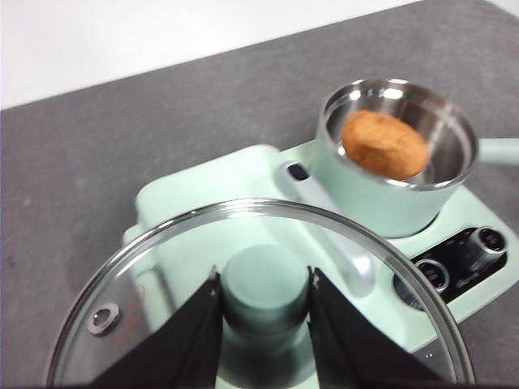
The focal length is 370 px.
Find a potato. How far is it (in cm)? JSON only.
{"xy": [383, 145], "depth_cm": 36.9}
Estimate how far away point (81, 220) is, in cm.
45.0
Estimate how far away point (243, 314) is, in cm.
10.1
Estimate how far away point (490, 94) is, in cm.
65.1
